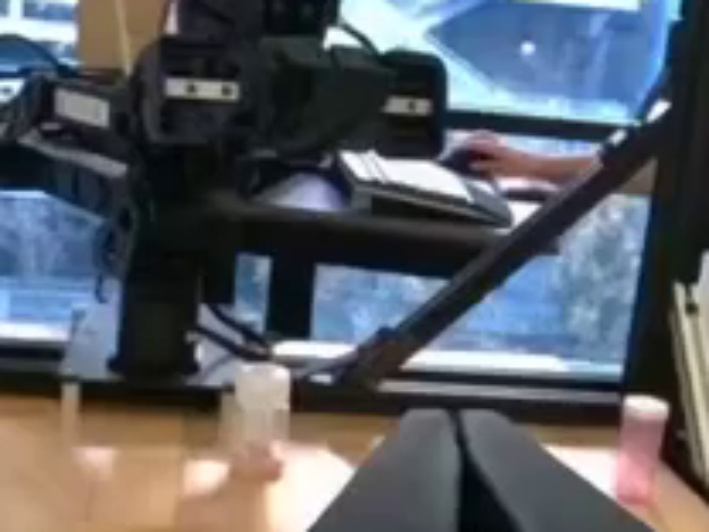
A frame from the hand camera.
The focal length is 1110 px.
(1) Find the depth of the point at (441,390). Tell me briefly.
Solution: The depth of the point at (441,390) is 81.2 centimetres.
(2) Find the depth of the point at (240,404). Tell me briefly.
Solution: The depth of the point at (240,404) is 67.8 centimetres.
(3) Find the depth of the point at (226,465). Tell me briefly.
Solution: The depth of the point at (226,465) is 65.8 centimetres.
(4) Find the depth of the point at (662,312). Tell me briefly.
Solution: The depth of the point at (662,312) is 80.3 centimetres.
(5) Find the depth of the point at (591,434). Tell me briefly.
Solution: The depth of the point at (591,434) is 79.0 centimetres.
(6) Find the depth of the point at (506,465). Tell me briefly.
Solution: The depth of the point at (506,465) is 8.9 centimetres.
